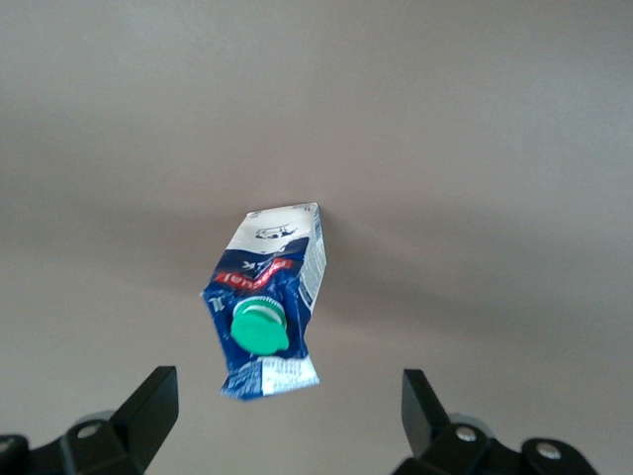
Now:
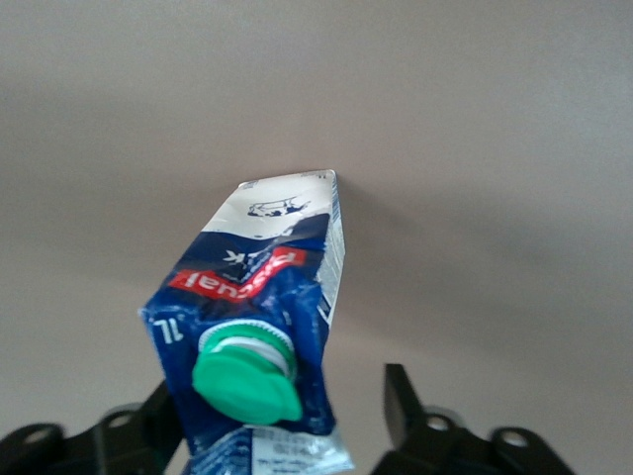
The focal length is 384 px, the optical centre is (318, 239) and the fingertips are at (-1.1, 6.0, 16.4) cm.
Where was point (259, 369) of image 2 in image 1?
[266, 321]
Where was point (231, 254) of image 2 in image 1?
[247, 263]
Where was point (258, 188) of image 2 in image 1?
[262, 217]
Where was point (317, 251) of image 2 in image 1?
[299, 260]
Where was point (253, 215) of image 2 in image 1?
[259, 237]
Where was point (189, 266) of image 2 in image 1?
[223, 270]
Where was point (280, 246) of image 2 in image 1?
[277, 258]
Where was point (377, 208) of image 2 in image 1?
[350, 230]
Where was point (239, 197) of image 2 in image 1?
[249, 224]
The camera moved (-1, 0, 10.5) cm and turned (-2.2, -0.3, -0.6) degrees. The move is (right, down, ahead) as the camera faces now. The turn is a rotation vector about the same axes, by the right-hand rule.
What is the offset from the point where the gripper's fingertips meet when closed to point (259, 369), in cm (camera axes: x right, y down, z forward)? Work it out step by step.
Match in image 1: (266, 321)
Lens distortion: small
With the camera's turn undone = (266, 321) rotated by (2.2, 0.3, 0.6) degrees = (268, 305)
Disparity in y = 305 − 369 = -64 px
Pixels from centre = 305 − 239 = 66 px
Depth = (focal length × move down − pixels from centre × move ahead) ÷ disparity = (384 × 0 − 66 × 10.5) ÷ (-64) = (0 − 693) ÷ (-64) = -693 ÷ (-64) = 10.8 cm
Right of the camera = (x − centre x) × depth ÷ focal length = (259 − 318) × 10.8 ÷ 384 = -1.7 cm
Down from the camera = (y − centre y) × depth ÷ focal length = (369 − 239) × 10.8 ÷ 384 = 3.7 cm
From the fingertips = (right, down, depth) − fingertips = (-1.7, 3.7, 10.8) − (-1.1, 6.0, 16.4) = (-0.6, -2.3, -5.6) cm
If I closed now, would that point be between the fingertips? no
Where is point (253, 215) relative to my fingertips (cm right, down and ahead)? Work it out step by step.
Match in image 1: (259, 237)
Lens distortion: small
With the camera's turn undone = (259, 237) rotated by (2.2, 0.3, 0.6) degrees = (261, 222)
Disparity in x = 261 − 253 = 8 px, too small to triangulate
Depth by eye ≈ 21.2 cm
Right of the camera = (x − centre x) × depth ÷ focal length = (253 − 318) × 21.2 ÷ 384 = -3.6 cm
Down from the camera = (y − centre y) × depth ÷ focal length = (215 − 239) × 21.2 ÷ 384 = -1.3 cm
From the fingertips = (right, down, depth) − fingertips = (-3.6, -1.3, 21.2) − (-1.1, 6.0, 16.4) = (-2.5, -7.3, 4.8) cm
If I closed now, would that point be between the fingertips? no
